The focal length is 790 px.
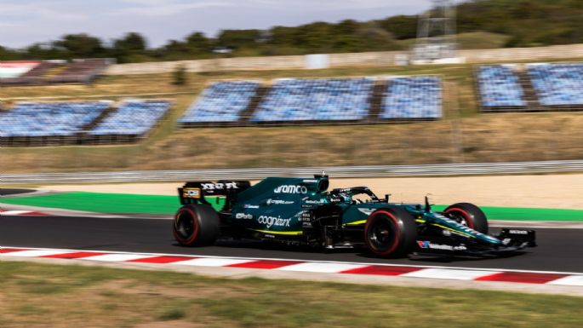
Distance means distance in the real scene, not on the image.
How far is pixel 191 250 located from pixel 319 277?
3.67m

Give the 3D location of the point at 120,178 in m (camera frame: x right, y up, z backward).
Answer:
(-7.29, -0.62, -33.66)

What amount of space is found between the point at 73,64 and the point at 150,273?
52.0 metres

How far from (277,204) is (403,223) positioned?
241cm

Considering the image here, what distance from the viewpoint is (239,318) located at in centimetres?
654

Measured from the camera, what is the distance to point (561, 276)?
8953 millimetres

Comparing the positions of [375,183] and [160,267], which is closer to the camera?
[160,267]

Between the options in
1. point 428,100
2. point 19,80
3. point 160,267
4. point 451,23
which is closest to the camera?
point 160,267

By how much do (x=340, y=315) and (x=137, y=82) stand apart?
161 ft

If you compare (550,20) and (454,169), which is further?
(550,20)

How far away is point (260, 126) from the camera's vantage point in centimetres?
4097

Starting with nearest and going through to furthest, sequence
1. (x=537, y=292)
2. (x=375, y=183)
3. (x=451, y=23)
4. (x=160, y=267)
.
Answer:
(x=537, y=292) < (x=160, y=267) < (x=375, y=183) < (x=451, y=23)

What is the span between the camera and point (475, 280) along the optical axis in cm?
855

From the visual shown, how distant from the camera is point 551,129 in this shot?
3559cm

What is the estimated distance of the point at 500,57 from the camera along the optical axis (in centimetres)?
5125

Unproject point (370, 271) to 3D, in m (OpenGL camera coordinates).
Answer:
(0.95, -1.28, -9.45)

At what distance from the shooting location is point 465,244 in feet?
33.2

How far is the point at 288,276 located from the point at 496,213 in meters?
10.5

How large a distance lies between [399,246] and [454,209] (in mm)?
1703

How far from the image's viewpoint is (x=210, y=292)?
781 cm

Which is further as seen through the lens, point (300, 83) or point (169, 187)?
point (300, 83)

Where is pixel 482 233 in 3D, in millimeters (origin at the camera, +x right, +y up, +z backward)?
(2652, -967, -10938)

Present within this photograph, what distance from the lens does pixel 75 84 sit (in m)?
53.9
